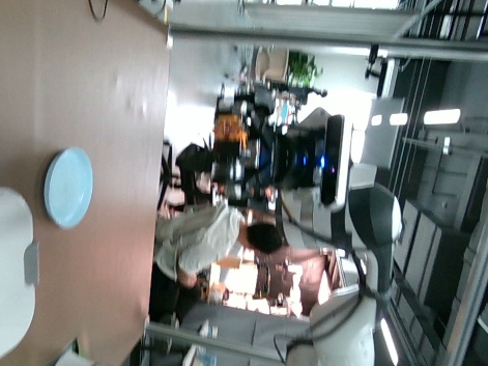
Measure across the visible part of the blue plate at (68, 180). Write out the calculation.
Actual size ≈ 18.7 cm
Edge pixels: (65, 228), (71, 149)
Apparent size = √((71 - 65)² + (228 - 149)²) = 79 px
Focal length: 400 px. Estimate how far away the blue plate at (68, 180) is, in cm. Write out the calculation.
Distance from the camera = focal length · actual size / apparent size = 400 · 18.7 / 79 = 94.7 cm
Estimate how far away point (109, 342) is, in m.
1.374
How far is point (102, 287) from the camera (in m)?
1.245
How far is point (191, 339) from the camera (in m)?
1.836
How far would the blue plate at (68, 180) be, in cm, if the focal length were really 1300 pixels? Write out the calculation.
Distance from the camera = focal length · actual size / apparent size = 1300 · 18.7 / 79 = 307.7 cm
